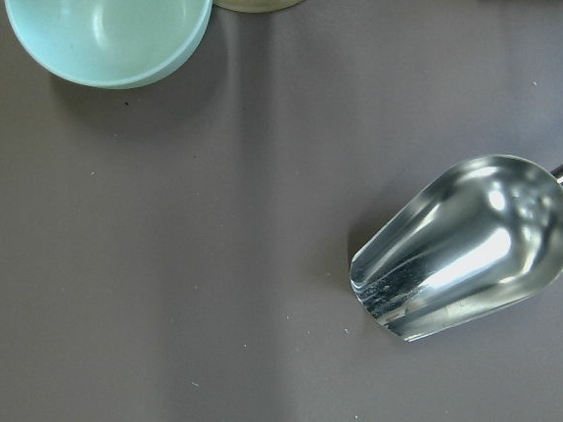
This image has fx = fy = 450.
### Work out how far the metal scoop at 469,246 is from the camera's viewpoint. Report lengths in cm. Round it.
30

### Tell me the distance from the viewpoint to the spot at pixel 62,12. Report lengths in cm. Round it.
32

### The metal scoop at 469,246 from the spot at pixel 266,282, distance (cm)? Round it.
14

### how far between the spot at pixel 62,12 and the spot at pixel 332,190
Report lengths in cm. Round it.
23

### How far away does the spot at pixel 431,323 sit from the point where this was shot (cm)? Round it.
31

